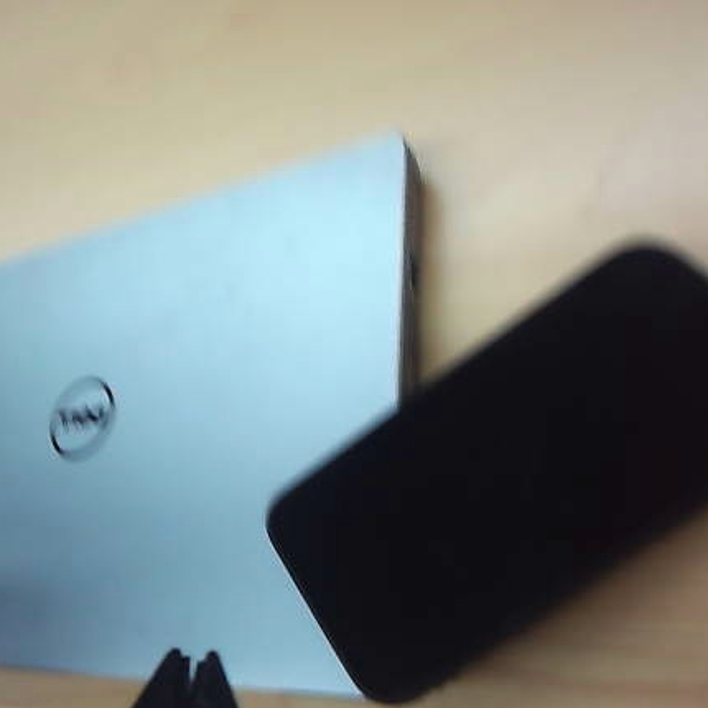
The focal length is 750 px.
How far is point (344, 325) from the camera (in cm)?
29.4
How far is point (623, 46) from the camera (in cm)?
30.0
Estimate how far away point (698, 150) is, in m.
0.266
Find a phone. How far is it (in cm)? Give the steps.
Location: (537, 470)
Endpoints: (464, 359), (611, 569)
Apparent size = √((611 - 464)² + (569 - 359)²) = 256 px
Physical size ≈ 8.0 cm
Depth = focal length × physical size / apparent size = 750 × 8.0 / 256 = 23.4 cm
